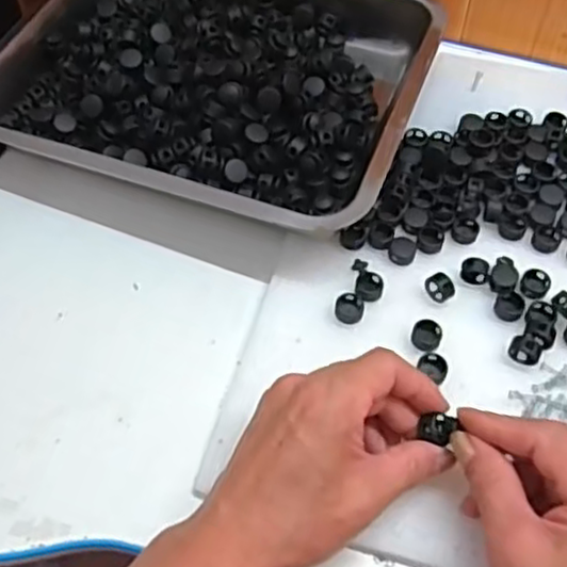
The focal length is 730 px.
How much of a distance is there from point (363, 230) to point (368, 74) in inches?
5.53

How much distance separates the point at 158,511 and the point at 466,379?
0.185 m

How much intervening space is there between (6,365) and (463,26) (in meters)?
0.428

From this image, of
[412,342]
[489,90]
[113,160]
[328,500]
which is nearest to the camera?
[328,500]

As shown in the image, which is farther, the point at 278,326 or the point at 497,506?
the point at 278,326

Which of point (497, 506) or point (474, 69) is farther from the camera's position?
point (474, 69)

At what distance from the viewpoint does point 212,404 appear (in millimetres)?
433

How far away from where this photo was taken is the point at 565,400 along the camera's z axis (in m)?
0.422

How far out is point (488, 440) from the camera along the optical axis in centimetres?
36.5

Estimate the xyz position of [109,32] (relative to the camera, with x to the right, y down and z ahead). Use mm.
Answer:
(-139, -200, 565)

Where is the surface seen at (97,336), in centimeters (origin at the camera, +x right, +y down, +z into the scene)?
(-11.7, 3.2, 46.0)

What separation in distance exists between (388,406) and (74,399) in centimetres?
18.6

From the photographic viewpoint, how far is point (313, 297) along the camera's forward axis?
1.505 feet

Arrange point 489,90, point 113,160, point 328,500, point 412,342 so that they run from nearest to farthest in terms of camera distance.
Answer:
point 328,500 < point 412,342 < point 113,160 < point 489,90

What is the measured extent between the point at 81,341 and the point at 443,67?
1.117 feet

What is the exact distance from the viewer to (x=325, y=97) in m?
0.533

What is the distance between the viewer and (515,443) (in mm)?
354

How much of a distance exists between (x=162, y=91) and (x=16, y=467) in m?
0.266

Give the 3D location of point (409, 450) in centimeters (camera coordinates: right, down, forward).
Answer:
(6.3, 8.2, 38.0)

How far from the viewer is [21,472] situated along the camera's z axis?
419 millimetres

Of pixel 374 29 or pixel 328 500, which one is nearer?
pixel 328 500

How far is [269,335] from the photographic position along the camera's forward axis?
0.453 m

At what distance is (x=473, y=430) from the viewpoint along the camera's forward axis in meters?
0.371
